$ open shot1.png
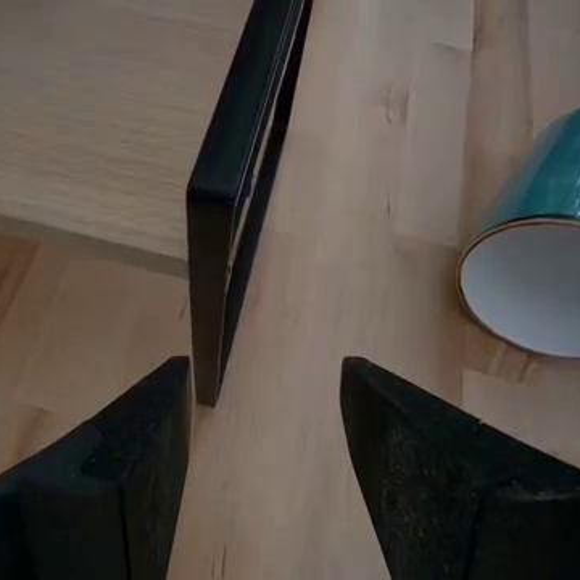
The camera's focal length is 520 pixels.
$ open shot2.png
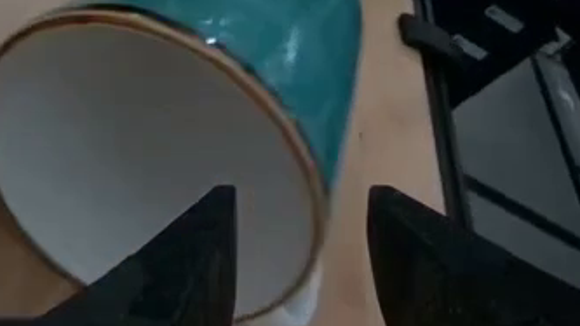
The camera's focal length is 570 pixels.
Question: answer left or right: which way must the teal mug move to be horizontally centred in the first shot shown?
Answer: left

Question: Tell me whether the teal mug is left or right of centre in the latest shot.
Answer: left

